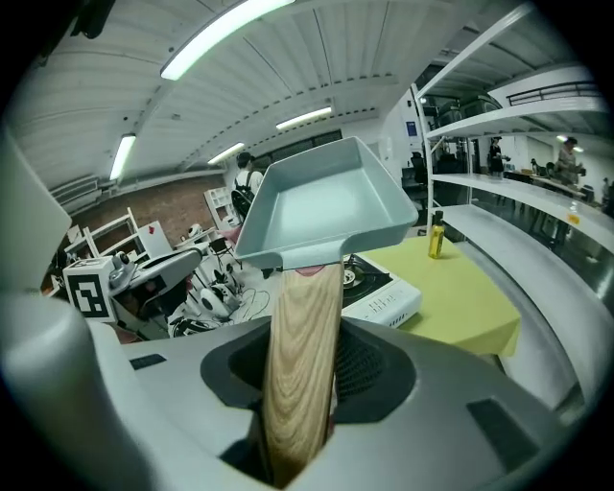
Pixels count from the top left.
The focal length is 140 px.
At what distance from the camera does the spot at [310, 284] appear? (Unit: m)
0.09 meters
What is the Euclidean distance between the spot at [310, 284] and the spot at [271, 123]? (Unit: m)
4.32 meters
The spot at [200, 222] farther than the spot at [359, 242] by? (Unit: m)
3.89 meters
